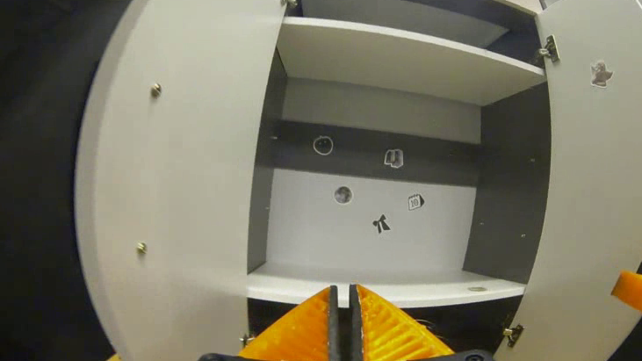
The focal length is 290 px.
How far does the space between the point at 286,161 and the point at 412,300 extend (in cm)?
37.8

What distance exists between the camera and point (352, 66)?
458 mm

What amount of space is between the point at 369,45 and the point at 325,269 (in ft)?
1.58

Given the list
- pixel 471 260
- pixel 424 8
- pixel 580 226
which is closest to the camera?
pixel 580 226

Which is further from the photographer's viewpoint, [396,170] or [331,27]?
[396,170]

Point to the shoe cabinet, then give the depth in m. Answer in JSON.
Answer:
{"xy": [394, 110], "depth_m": 0.555}

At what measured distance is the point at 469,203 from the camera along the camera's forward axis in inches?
21.69

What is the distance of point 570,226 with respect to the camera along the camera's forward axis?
26.5 cm

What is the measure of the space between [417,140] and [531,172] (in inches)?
9.95

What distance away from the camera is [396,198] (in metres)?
0.56

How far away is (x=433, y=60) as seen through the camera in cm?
36.4

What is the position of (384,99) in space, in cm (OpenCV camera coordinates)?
(13.1, -19.3, 55.6)

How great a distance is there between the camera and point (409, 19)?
0.44 metres

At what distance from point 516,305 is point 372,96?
53.7 cm

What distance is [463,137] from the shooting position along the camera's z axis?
1.789ft

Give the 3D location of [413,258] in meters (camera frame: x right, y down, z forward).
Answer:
(0.195, 0.194, 0.561)

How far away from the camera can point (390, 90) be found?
1.822 feet

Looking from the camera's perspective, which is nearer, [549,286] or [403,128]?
[549,286]
